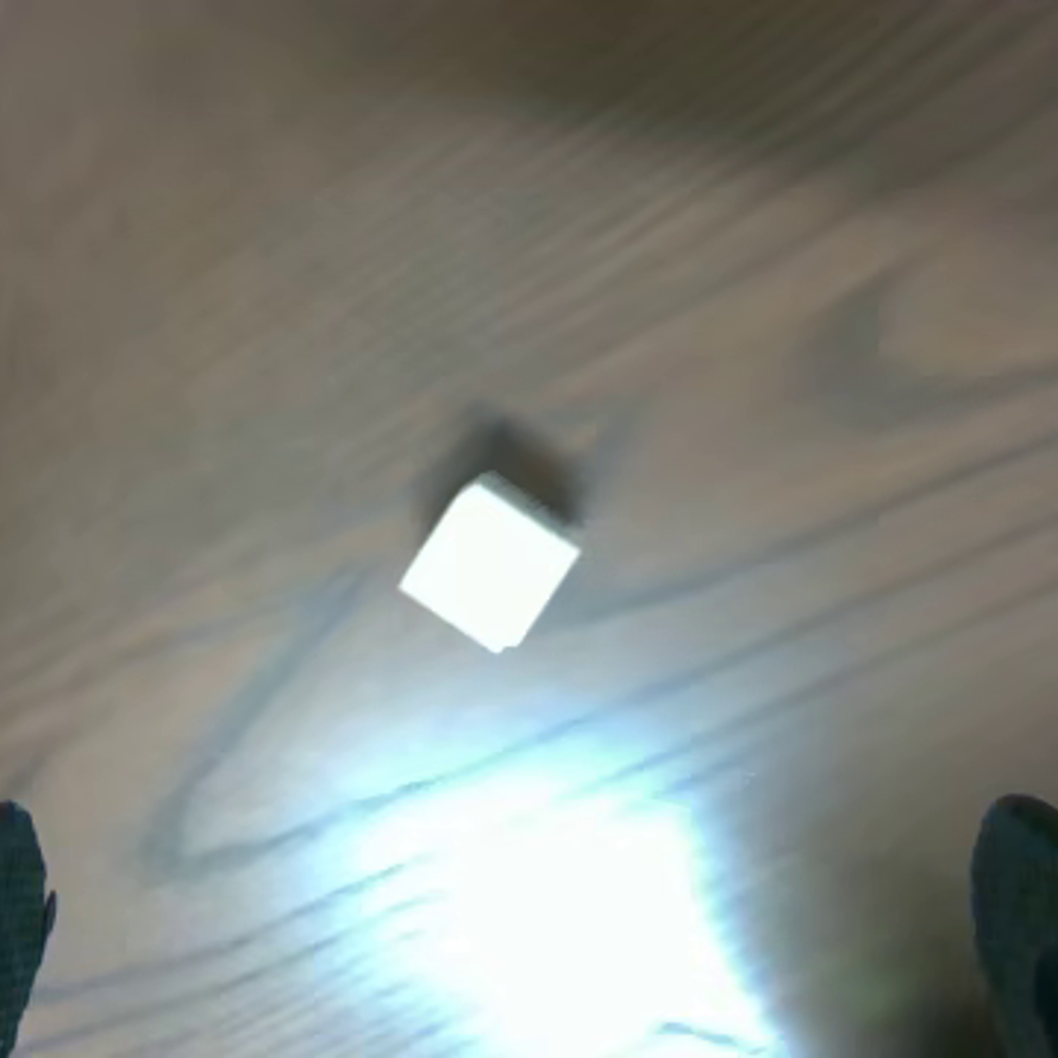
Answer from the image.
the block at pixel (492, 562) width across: 3.1 cm
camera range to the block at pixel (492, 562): 22.8 cm
